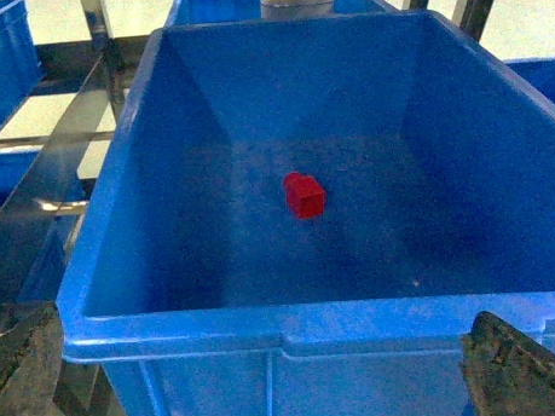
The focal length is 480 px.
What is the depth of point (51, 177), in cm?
67.0
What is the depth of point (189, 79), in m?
0.64
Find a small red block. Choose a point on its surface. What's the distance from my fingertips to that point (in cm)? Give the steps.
Where the fingertips would meet: at (265, 320), depth ≈ 10.1 cm
Small red block: at (304, 195), depth ≈ 54.8 cm
Forward = object depth - fingertip depth = 54.8 - 10.1 = 44.7 cm
Right of the fingertips ≈ 8.3 cm
Down from the fingertips ≈ -4.2 cm
Distance = √(forward² + right² + down²) = √(44.7² + 8.3² + (-4.2)²) = 45.7 cm
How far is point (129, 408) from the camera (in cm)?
29.9
